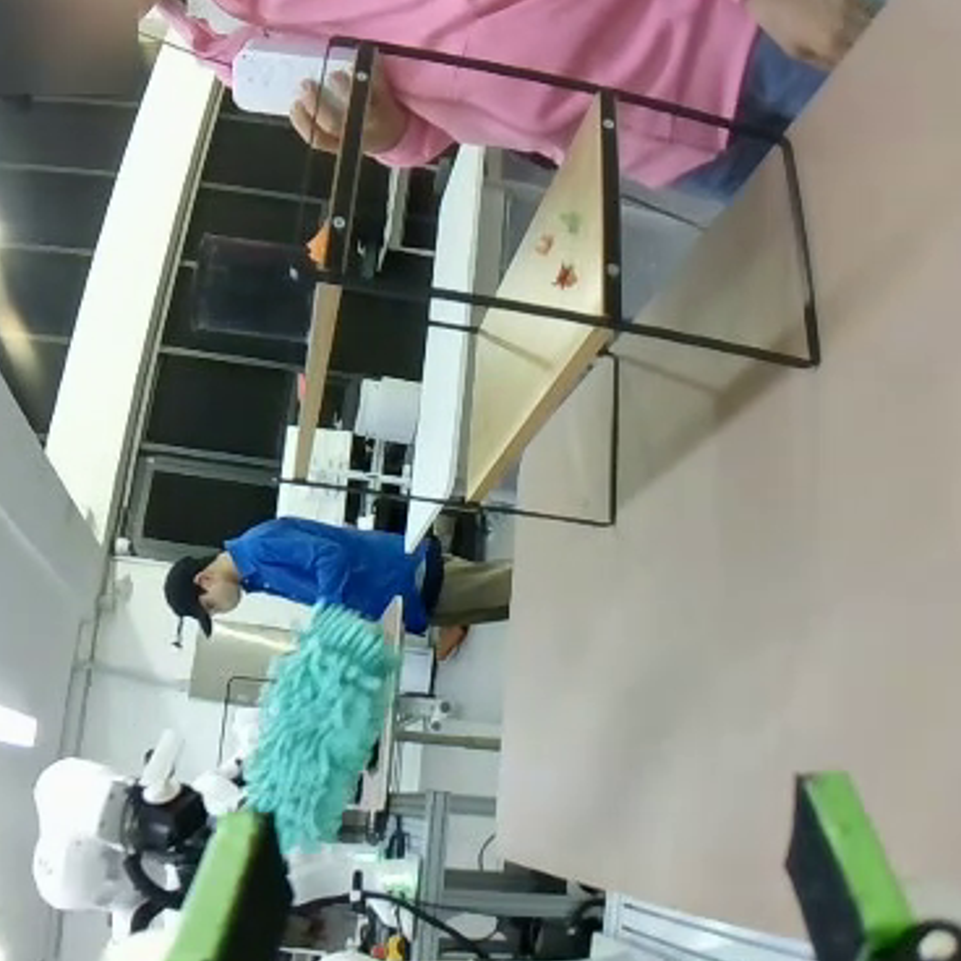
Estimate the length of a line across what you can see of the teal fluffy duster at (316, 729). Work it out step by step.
Actual span ≈ 9.4 cm
Edge pixels: (263, 712), (372, 748)
Span in pixels = √((372 − 263)² + (748 − 712)²) = 115 px
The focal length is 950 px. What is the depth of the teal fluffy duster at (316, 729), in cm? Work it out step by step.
Depth = focal length × actual span ÷ span in pixels = 950 × 9.4 ÷ 115 = 77.7 cm
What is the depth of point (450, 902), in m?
2.07
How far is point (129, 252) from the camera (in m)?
4.42
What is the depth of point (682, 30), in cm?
65.1
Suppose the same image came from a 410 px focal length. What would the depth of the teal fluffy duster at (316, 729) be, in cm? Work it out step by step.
Depth = focal length × actual span ÷ span in pixels = 410 × 9.4 ÷ 115 = 33.5 cm
